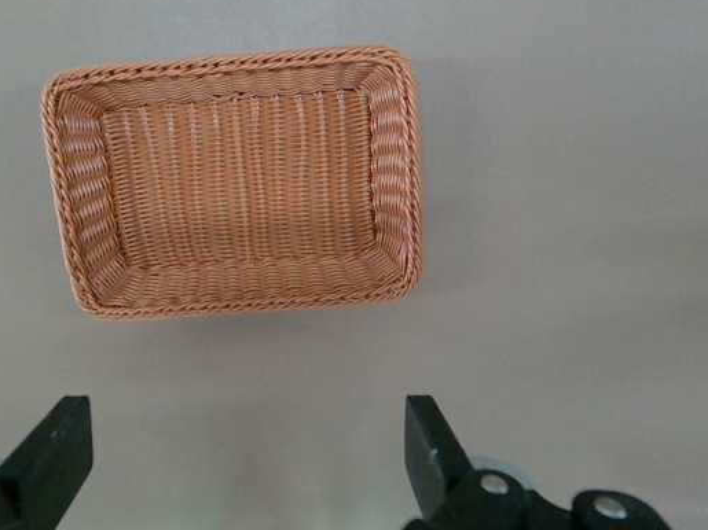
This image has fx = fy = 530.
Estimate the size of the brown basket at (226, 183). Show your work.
True size: about 33.2 cm
Opposite edges: (55, 195), (419, 170)
Size in pixels = sqrt((419 - 55)^2 + (195 - 170)^2) = 365 px
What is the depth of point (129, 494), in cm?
61.7
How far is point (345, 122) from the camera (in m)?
0.536
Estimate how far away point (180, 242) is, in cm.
56.1
